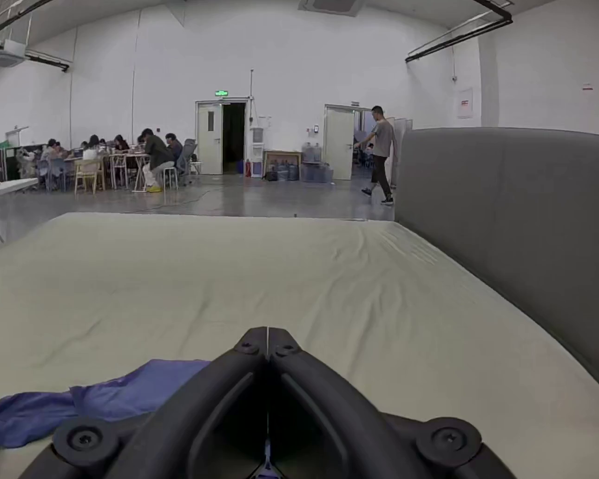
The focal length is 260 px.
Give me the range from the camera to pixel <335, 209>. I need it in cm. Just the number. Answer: 417.5
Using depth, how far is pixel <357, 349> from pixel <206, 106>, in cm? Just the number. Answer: 746.7
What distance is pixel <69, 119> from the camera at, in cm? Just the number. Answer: 553.8
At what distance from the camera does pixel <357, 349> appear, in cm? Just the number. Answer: 49.7
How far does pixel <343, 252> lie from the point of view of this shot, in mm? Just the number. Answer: 970
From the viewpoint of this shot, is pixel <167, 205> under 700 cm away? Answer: yes
